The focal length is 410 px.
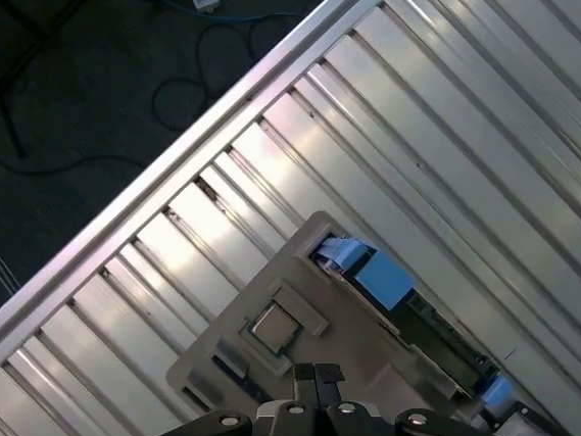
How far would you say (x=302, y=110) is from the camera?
1.241 feet

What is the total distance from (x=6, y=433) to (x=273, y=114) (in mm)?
376

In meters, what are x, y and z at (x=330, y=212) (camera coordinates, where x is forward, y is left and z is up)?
(0.373, -0.037, 0.005)

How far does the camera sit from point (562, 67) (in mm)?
387

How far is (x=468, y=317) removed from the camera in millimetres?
373

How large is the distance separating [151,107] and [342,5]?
37.51 inches

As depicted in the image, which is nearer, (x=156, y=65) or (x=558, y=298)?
(x=558, y=298)

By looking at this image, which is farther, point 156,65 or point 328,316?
point 156,65

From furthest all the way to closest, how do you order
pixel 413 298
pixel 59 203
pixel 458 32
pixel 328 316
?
pixel 59 203, pixel 458 32, pixel 328 316, pixel 413 298

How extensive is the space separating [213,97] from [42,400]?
1005 millimetres

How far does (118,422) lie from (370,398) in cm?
22.8

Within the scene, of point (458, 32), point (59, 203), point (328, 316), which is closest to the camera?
point (328, 316)

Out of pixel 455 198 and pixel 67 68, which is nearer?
pixel 455 198

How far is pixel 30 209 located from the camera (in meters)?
1.186

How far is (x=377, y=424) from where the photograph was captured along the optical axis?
0.112 m

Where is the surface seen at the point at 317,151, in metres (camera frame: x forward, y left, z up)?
(0.377, -0.025, 0.061)

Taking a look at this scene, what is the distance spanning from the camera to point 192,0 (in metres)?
1.217

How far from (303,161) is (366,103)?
8.1cm

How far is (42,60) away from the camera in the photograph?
3.938 ft

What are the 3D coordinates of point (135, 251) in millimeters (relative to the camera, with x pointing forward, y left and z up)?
(367, 142, -31)

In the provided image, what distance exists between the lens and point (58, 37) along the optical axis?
1204 mm

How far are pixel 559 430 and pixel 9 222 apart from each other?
1368 millimetres

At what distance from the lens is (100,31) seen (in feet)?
3.964
